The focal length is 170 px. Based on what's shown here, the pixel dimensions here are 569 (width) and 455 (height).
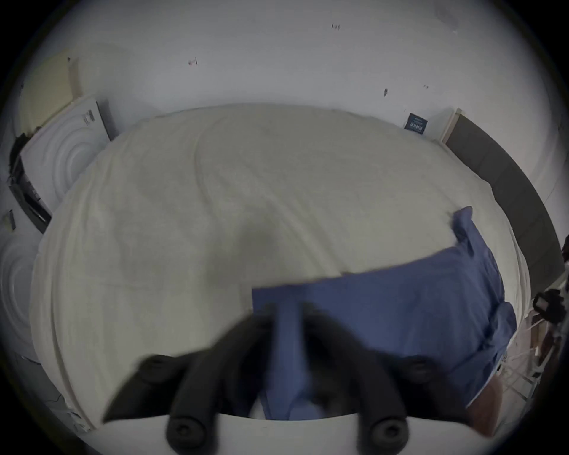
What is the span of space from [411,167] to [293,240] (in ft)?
1.618

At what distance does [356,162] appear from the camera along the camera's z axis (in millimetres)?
373

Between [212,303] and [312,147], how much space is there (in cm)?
38.5

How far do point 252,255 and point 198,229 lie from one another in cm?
9.2

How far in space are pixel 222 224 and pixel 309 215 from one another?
0.432 feet

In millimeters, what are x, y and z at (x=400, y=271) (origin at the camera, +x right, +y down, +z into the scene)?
(173, 65, 209)

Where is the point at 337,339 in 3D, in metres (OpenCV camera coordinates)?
(0.023, 0.049, 0.062)

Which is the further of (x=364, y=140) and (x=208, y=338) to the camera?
(x=364, y=140)

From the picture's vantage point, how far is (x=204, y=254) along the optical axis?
0.679 ft

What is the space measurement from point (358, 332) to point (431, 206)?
38.3cm

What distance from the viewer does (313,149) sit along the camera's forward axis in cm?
37.8

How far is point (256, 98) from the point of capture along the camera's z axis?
2.207 ft

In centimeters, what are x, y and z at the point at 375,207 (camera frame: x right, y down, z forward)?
(17.4, -4.1, 29.3)

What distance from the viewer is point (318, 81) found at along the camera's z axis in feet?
2.084

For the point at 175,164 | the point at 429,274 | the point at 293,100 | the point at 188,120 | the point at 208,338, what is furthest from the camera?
the point at 293,100

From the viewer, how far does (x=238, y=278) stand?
0.197 meters

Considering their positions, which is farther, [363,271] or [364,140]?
[364,140]

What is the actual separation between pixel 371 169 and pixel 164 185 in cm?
45.8

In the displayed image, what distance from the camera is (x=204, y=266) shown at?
19.8 cm

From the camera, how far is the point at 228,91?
608 millimetres

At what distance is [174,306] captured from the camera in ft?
0.539

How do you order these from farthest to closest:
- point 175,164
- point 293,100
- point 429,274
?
1. point 293,100
2. point 175,164
3. point 429,274
